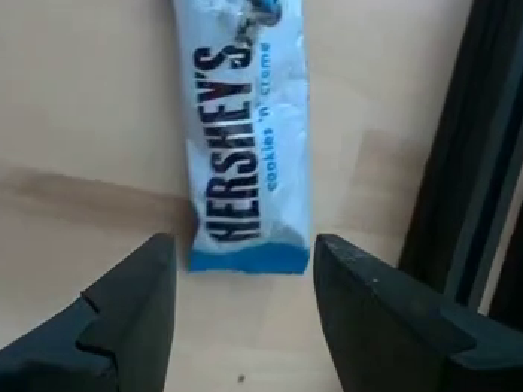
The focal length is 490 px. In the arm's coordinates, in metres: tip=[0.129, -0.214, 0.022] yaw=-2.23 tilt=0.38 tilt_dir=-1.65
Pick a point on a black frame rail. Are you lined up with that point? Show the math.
Black frame rail: at (498, 137)
Going straight down, the gripper lands at: (227, 241)
Gap right in the picture: about 0.089 m
Gap up in the picture: about 0.025 m
Picture right, in the arm's axes = (cos(yaw), sin(yaw)) = (cos(-2.23), sin(-2.23)) = (-0.612, -0.790)
Picture up, in the arm's axes = (-sin(yaw), cos(yaw)) = (0.790, -0.612)
Move = gap right * picture right + gap up * picture up = 0.089 * (-0.612, -0.790) + 0.025 * (0.790, -0.612) = (-0.035, -0.086) m
Target = tip + move = (0.129, -0.214) + (-0.035, -0.086) = (0.094, -0.300) m
Length of the move = sqrt((-0.035)^2 + (-0.086)^2) = 0.093 m
Lined up (within 0.02 m)? 0.093 >= 0.02, so no
